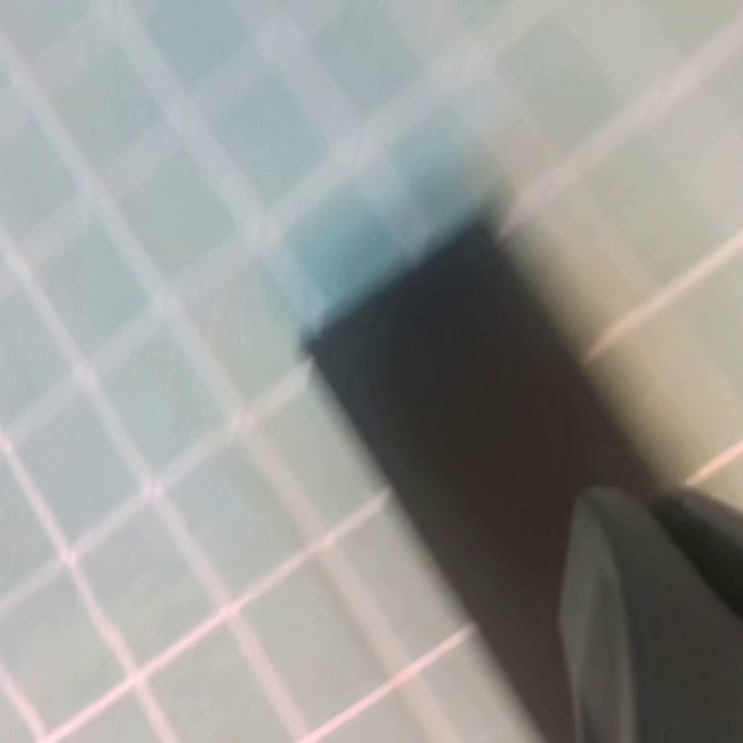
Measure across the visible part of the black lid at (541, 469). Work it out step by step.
True size ≈ 7.4 cm
Edge pixels: (423, 542), (620, 421)
Apparent size = √((620 − 423)² + (542 − 421)²) = 231 px
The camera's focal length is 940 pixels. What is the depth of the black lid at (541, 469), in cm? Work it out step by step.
Distance from the camera = focal length × true size ÷ apparent size = 940 × 7.4 ÷ 231 = 30.1 cm
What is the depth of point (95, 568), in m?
0.35
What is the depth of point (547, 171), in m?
0.33
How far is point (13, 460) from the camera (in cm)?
36.6
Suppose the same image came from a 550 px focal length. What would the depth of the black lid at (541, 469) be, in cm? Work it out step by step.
Distance from the camera = focal length × true size ÷ apparent size = 550 × 7.4 ÷ 231 = 17.6 cm
